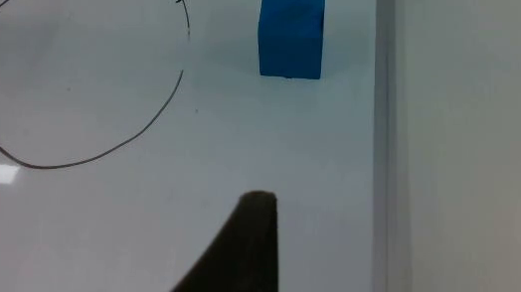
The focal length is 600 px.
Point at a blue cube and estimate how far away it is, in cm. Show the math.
Pixel: (290, 18)
Edge pixels: (257, 31), (322, 35)
Apparent span = √((322 - 257)² + (35 - 31)²) = 65 px
True span ≈ 4.7 cm
Distance from the camera = focal length × true span / apparent span = 600 × 4.7 / 65 = 43.4 cm
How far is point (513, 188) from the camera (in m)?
0.418
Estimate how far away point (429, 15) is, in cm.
53.0
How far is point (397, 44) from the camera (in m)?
0.506
